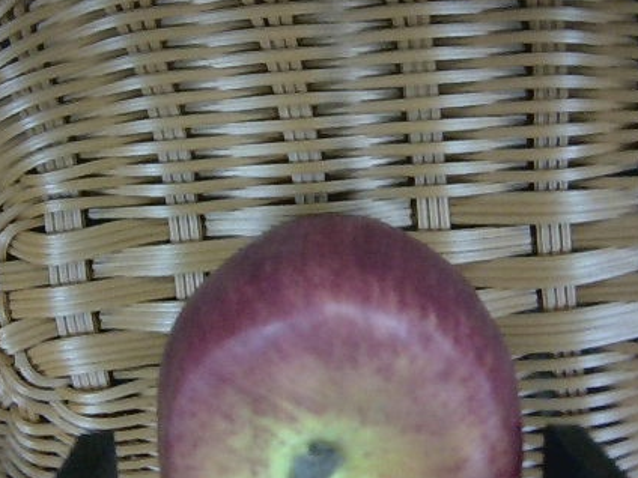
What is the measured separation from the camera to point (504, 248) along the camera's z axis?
187mm

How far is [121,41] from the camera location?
0.560 feet

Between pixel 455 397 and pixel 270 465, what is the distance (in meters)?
0.035

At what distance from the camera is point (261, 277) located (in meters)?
0.136

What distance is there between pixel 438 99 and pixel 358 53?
0.023m

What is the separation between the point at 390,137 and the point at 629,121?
6.0 cm

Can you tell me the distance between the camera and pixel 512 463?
130 millimetres

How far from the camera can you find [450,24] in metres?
0.172

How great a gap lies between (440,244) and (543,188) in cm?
3.0

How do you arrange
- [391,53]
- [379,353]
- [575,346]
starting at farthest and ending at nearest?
[575,346]
[391,53]
[379,353]

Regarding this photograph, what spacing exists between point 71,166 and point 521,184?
11.8cm

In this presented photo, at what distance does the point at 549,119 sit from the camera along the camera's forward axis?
17.9cm

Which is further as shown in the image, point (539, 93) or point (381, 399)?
point (539, 93)

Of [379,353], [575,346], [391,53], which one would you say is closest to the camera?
[379,353]

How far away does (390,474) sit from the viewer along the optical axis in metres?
0.126

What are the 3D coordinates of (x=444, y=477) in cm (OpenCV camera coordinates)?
(2.2, 4.1, 12.6)

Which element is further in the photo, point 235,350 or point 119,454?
point 119,454

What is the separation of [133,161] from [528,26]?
4.19 inches

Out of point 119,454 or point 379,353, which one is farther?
point 119,454

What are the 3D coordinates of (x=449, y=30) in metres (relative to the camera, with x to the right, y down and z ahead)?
(0.032, -0.052, 0.172)

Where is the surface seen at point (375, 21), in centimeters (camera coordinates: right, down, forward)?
(1.4, -5.4, 17.4)

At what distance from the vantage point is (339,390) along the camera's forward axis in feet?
0.408

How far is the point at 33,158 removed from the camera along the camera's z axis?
17.9 cm
